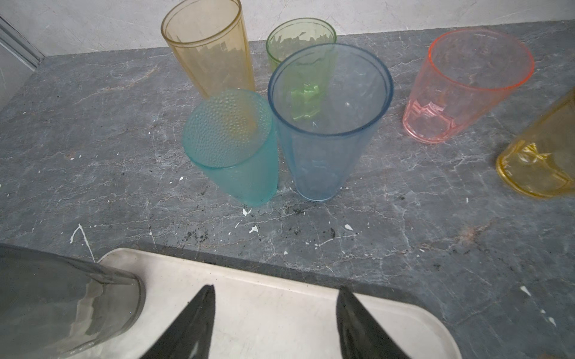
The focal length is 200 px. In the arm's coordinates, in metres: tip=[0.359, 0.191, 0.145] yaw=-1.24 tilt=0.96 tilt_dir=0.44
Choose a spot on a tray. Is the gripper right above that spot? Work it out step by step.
Tray: at (274, 314)
Spot straight below the gripper: (290, 293)
Offset right in the image ≈ -0.017 m
Offset up in the image ≈ -0.019 m
Image right, in the arm's axes = (cos(yaw), sin(yaw)) = (cos(-1.24), sin(-1.24)) = (0.325, -0.946)
Image up, in the arm's axes = (-sin(yaw), cos(yaw)) = (0.946, 0.325)
Move = offset right × image right + offset up × image up = -0.017 × (0.325, -0.946) + (-0.019) × (0.946, 0.325) = (-0.023, 0.010) m
Target = tip + move = (0.359, 0.191) + (-0.023, 0.010) = (0.336, 0.201) m
Length of the move = √((-0.023)² + 0.010²) = 0.025 m
Lined up (within 0.02 m)? 0.025 ≥ 0.02, so no
